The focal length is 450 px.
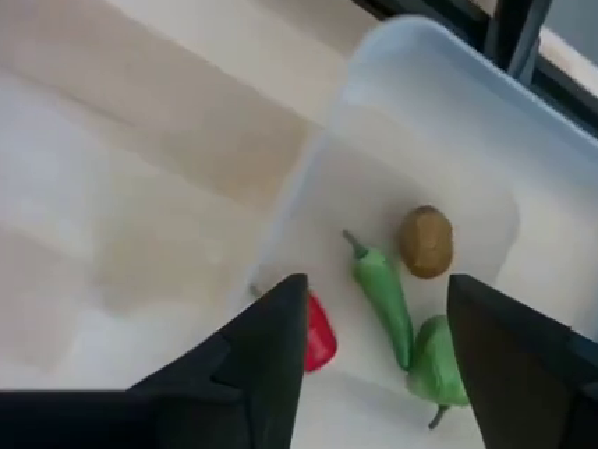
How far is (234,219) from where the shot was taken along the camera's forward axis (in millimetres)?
184

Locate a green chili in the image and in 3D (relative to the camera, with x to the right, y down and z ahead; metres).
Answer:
(382,294), at (0.035, 0.029, 0.184)

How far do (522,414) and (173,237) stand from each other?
14.0 centimetres

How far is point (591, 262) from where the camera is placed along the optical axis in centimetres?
21.4

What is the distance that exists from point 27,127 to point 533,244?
0.22 m

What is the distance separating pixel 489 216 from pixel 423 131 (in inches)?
2.02

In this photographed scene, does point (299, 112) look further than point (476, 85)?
Yes

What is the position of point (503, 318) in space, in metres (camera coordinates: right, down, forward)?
(0.038, 0.017, 0.080)

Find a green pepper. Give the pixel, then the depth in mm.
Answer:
(437, 357), 180 mm

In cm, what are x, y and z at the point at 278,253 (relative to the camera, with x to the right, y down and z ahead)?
(-0.8, 1.2, 18.8)

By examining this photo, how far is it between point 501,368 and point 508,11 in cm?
15.0

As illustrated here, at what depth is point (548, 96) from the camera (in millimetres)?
189

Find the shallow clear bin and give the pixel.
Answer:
(572, 169)

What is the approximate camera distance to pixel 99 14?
0.17 meters

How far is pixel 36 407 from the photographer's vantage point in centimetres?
3.7

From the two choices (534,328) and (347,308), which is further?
(347,308)

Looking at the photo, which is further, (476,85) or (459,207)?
(459,207)

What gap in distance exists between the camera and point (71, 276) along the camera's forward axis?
0.575 ft

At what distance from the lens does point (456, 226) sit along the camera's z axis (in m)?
0.20

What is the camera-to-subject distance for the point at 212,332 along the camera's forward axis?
18.5 centimetres
